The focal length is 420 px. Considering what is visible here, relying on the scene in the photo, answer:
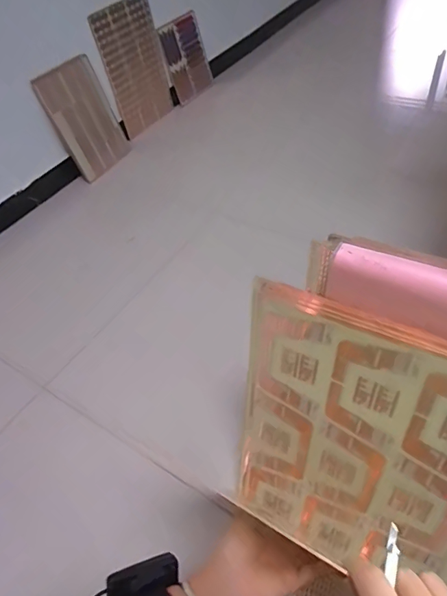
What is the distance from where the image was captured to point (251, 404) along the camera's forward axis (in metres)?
0.676

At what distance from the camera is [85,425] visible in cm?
120.9

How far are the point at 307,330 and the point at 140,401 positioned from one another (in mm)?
857

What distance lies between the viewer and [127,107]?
5.821 feet

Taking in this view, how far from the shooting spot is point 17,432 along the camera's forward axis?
3.690ft

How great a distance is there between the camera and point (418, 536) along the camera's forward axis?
0.607 m

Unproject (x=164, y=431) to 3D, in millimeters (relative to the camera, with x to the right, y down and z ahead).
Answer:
(-183, 415, 1309)

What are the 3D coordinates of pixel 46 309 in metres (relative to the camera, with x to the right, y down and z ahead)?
(-0.683, 0.044, 1.638)

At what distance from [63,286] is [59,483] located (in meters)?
0.845

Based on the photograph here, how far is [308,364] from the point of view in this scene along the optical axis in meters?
0.572

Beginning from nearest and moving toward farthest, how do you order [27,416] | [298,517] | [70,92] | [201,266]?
[298,517]
[27,416]
[201,266]
[70,92]

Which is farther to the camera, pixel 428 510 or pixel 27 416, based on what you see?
pixel 27 416

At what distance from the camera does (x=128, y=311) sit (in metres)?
1.212

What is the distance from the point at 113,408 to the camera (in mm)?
1237

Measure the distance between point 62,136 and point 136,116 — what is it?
406mm

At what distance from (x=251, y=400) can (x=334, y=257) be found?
1.008 ft

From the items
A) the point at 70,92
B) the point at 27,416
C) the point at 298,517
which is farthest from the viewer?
the point at 70,92

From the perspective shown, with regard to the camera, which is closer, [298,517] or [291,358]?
[291,358]

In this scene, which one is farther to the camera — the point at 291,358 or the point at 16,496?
the point at 16,496

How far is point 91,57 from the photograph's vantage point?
1.582 meters

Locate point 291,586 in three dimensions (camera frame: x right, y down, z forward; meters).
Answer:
(0.069, 0.293, 0.430)

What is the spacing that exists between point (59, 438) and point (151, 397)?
0.913 feet

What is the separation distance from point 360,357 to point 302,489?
0.985 ft
